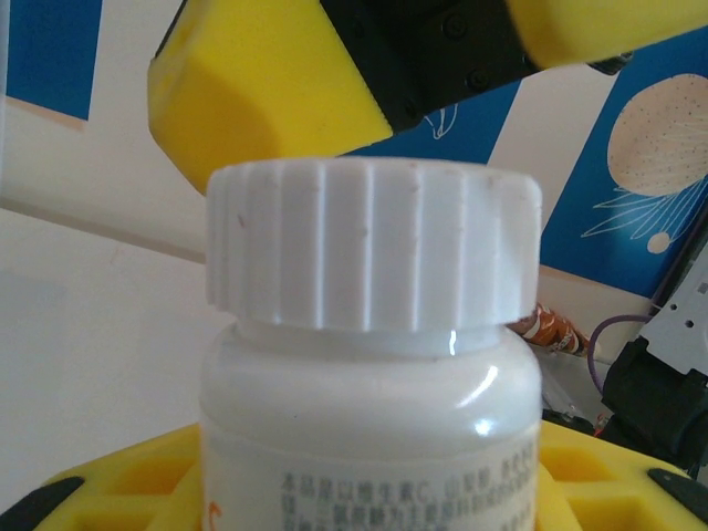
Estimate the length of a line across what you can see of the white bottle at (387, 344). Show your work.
Actual size ≈ 4.8 cm
Edges: (216, 344), (523, 344)
Apparent size = 523 − 216 = 307 px
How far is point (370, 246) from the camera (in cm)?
5.4
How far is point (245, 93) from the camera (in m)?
0.084
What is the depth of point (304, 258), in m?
0.056
